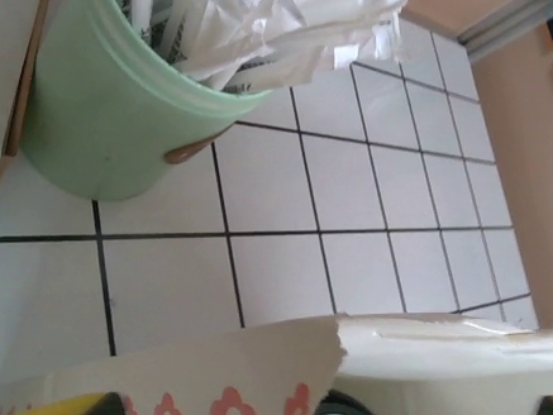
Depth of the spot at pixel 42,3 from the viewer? around 32.1 cm
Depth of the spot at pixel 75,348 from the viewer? around 30.9 cm
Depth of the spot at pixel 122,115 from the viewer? around 25.6 cm
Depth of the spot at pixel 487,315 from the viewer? around 59.9 cm
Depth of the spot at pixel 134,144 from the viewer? around 27.7 cm
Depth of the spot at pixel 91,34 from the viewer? around 22.6 cm
